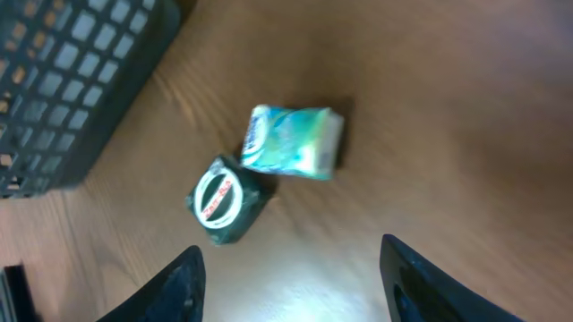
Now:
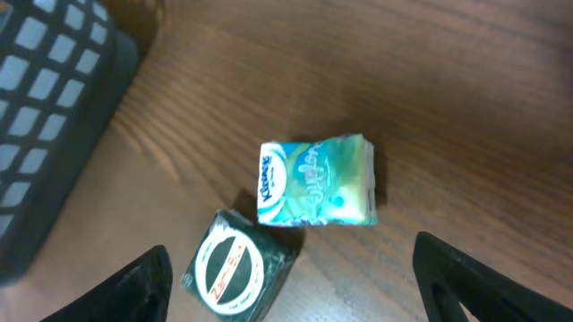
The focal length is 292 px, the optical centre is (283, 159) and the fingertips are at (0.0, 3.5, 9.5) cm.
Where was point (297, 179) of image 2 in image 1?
[273, 136]
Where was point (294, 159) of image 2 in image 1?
[274, 121]
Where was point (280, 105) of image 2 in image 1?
[281, 74]
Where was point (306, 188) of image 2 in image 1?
[279, 144]
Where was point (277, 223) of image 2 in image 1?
[255, 167]
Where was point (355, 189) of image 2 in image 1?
[312, 150]
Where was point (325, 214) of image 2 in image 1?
[290, 166]
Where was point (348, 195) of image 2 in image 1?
[307, 154]
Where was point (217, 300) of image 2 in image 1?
[206, 218]
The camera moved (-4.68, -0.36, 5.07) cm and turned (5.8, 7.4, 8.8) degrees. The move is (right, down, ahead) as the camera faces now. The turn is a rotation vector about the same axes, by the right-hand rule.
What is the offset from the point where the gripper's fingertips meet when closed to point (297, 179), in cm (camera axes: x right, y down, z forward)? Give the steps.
Same point in image 1: (273, 136)
Lens distortion: small
Corrected for the turn = (273, 136) rotated by (-5.8, -7.4, -8.8) degrees = (234, 170)
Parallax in x = 234 - 297 = -63 px
Pixels from centre = 234 - 283 = -49 px
Depth = (focal length × move right - pixels from centre × move ahead) / parallax = (292 × (-4.68) - (-49) × 5.07) / (-63) = (-1366.56 - (-248.43)) / (-63) = -1118.13 / (-63) = 17.7 cm
Right of the camera = (x - centre x) × depth / focal length = (297 - 283) × 17.7 / 292 = 0.8 cm
Down from the camera = (y - centre y) × depth / focal length = (179 - 159) × 17.7 / 292 = 1.2 cm
From the fingertips = (right, down, depth) - fingertips = (0.8, 1.2, 17.7) - (0.0, 3.5, 9.5) = (0.8, -2.3, 8.2) cm
Would the fingertips close on that exact spot? no
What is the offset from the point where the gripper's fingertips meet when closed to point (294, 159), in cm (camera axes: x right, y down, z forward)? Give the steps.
Same point in image 1: (274, 121)
Lens distortion: small
Corrected for the turn = (274, 121) rotated by (-5.8, -7.4, -8.8) degrees = (233, 155)
Parallax in x = 233 - 294 = -61 px
Pixels from centre = 233 - 283 = -50 px
Depth = (focal length × move right - pixels from centre × move ahead) / parallax = (292 × (-4.68) - (-50) × 5.07) / (-61) = (-1366.56 - (-253.5)) / (-61) = -1113.06 / (-61) = 18.2 cm
Right of the camera = (x - centre x) × depth / focal length = (294 - 283) × 18.2 / 292 = 0.7 cm
Down from the camera = (y - centre y) × depth / focal length = (159 - 159) × 18.2 / 292 = 0.0 cm
From the fingertips = (right, down, depth) - fingertips = (0.7, 0.0, 18.2) - (0.0, 3.5, 9.5) = (0.7, -3.5, 8.7) cm
Would the fingertips close on that exact spot? no
